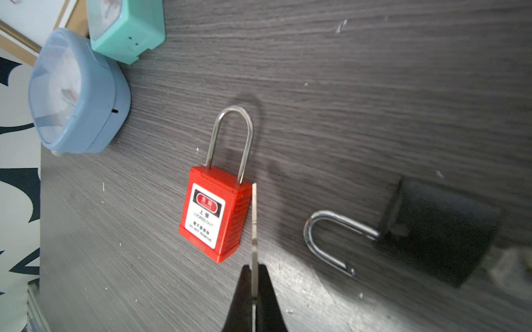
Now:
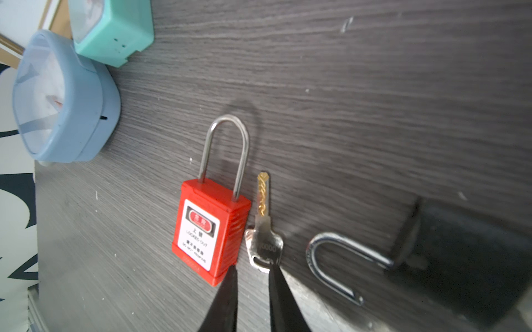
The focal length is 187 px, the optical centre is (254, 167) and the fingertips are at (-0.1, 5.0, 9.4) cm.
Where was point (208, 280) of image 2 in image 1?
[213, 258]
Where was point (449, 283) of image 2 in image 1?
[427, 247]
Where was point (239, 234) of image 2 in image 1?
[243, 216]
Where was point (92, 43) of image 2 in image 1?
[108, 41]
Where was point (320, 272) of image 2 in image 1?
[315, 247]
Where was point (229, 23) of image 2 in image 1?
[236, 24]
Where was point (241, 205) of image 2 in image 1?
[245, 188]
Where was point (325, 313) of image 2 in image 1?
[320, 287]
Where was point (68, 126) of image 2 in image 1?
[81, 118]
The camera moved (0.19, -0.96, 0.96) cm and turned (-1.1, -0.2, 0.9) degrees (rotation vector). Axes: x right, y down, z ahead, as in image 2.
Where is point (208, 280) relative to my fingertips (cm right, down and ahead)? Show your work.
Match in image 1: (213, 258)
Lens distortion: small
With the camera's turn undone = (213, 258) rotated by (1.1, 0.2, -0.9) degrees = (215, 254)
Shift in y = 254 - 280 = -26 px
Pixels from centre = 254 - 167 = 87 px
Depth = (focal length · move down - pixels from centre · move ahead) / shift = (187 · (-0.96) - 87 · 0.96) / (-26) = (-179.52 - 83.52) / (-26) = -263.04 / (-26) = 10.1 cm
Right of the camera ≈ -2.5 cm
Down from the camera ≈ 5.7 cm
Offset = (right, down, depth) - fingertips = (-2.5, 5.7, 10.1) - (-0.1, 5.0, 9.4) = (-2.4, 0.7, 0.7) cm
Would closing now pinch that exact spot? maybe
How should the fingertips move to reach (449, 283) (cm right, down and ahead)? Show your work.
Match in image 1: (427, 247)
Lens distortion: small
With the camera's turn undone = (427, 247) rotated by (1.1, 0.2, -0.9) degrees = (428, 240)
Shift in y = 240 - 283 = -43 px
Pixels from centre = 240 - 167 = 73 px
Depth = (focal length · move down - pixels from centre · move ahead) / shift = (187 · (-0.96) - 73 · 0.96) / (-43) = (-179.52 - 70.08) / (-43) = -249.6 / (-43) = 5.8 cm
Right of the camera ≈ 6.1 cm
Down from the camera ≈ 3.4 cm
Offset = (right, down, depth) - fingertips = (6.1, 3.4, 5.8) - (-0.1, 5.0, 9.4) = (6.2, -1.6, -3.6) cm
Would closing now pinch that exact spot? no
